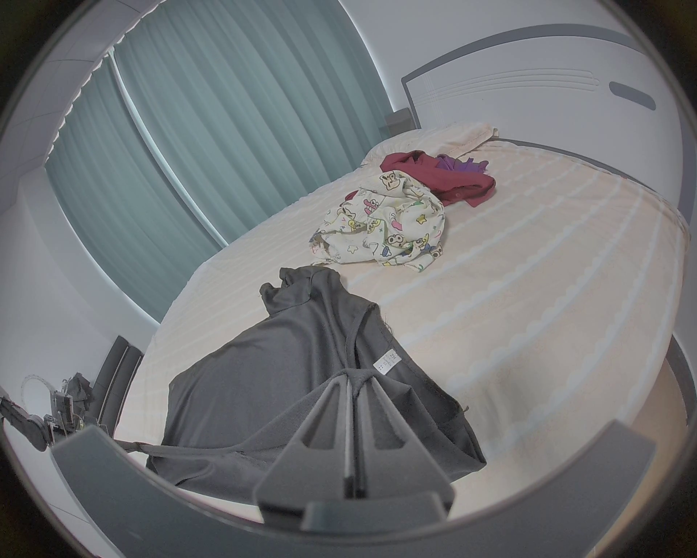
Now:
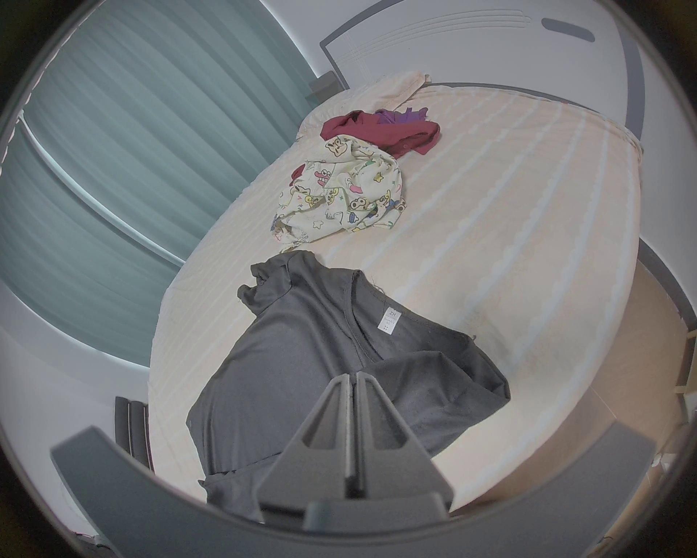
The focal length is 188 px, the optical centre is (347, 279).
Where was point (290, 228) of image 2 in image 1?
[327, 245]
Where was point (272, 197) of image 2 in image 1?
[322, 212]
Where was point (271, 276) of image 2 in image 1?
[295, 283]
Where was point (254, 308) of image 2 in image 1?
[270, 307]
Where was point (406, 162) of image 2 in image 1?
[455, 210]
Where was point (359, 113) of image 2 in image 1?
[421, 154]
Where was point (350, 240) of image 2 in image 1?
[378, 273]
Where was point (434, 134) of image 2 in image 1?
[488, 189]
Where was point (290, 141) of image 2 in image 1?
[355, 165]
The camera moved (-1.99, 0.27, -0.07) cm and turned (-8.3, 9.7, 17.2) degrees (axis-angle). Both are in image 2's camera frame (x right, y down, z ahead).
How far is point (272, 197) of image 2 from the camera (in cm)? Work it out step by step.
In image 1: (322, 212)
Lens distortion: too large to triangulate
Depth by eye ≈ 66.1 cm
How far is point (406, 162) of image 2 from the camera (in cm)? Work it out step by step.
In image 1: (455, 210)
Lens distortion: too large to triangulate
Depth by eye ≈ 37.9 cm
